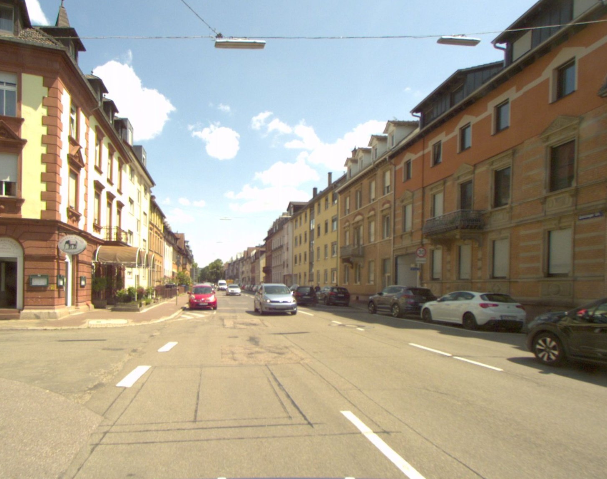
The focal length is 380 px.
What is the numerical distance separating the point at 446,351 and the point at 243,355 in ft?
16.2

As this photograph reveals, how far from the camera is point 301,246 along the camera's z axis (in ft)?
182

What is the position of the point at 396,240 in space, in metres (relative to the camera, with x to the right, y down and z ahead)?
(6.05, 0.22, 28.83)

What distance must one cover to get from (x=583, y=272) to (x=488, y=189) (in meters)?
6.29

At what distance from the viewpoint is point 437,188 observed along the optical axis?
24892 mm

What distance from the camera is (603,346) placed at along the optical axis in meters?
7.06

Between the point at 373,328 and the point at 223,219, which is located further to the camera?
the point at 223,219

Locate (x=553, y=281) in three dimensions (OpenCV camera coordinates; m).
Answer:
(9.09, 1.74, 16.67)

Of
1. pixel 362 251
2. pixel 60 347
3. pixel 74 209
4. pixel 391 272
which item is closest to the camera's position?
pixel 60 347

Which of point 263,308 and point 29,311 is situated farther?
point 263,308

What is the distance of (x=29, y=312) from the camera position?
13410 millimetres

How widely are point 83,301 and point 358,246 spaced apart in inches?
945

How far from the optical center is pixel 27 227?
13.8 meters

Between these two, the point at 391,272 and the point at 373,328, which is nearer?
the point at 373,328

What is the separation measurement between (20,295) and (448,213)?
20.6 meters

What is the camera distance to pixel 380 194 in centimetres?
3176

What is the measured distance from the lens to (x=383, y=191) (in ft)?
102

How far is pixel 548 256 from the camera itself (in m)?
17.2

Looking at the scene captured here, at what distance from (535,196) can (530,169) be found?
1270 millimetres

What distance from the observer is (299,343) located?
10233mm

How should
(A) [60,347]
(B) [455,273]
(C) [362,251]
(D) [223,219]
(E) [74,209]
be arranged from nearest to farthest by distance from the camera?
1. (A) [60,347]
2. (E) [74,209]
3. (B) [455,273]
4. (C) [362,251]
5. (D) [223,219]

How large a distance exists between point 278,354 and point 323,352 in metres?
1.09

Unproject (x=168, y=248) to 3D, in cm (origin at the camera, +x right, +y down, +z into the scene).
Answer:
(-1998, 116, 5299)
